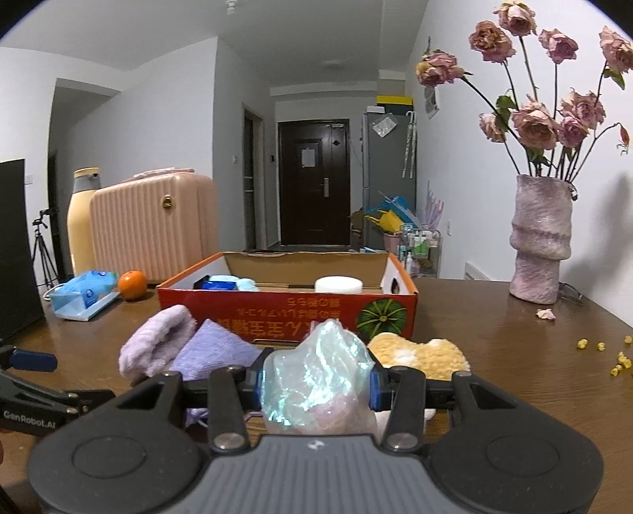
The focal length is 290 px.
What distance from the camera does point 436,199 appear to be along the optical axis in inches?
80.22

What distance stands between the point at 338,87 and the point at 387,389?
16.123ft

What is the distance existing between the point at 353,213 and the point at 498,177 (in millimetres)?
3704

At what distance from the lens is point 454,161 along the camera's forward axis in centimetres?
156.1

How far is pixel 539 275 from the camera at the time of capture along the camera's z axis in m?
0.441

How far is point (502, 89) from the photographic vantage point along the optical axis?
80.0 cm

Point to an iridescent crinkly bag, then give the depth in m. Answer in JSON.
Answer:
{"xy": [316, 379], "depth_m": 0.105}

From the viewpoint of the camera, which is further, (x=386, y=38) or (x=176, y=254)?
(x=386, y=38)

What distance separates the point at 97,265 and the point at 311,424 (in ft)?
2.377

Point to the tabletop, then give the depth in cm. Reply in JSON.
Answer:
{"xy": [514, 367], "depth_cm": 27.9}

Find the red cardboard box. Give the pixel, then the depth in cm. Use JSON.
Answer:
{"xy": [276, 312], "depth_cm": 33.8}

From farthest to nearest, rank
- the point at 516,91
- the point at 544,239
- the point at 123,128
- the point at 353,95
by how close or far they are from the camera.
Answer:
the point at 353,95 > the point at 123,128 > the point at 516,91 > the point at 544,239

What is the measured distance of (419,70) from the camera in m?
0.320

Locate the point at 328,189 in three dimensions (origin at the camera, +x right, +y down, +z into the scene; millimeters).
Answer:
(192, -1575, 4675)

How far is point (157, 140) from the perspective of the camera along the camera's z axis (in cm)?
252.2

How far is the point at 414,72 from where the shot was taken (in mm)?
2320

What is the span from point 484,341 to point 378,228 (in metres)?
2.640

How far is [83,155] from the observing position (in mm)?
2641

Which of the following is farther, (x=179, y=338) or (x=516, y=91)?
(x=516, y=91)

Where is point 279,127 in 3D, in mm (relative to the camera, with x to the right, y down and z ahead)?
(-634, -2649, 4430)
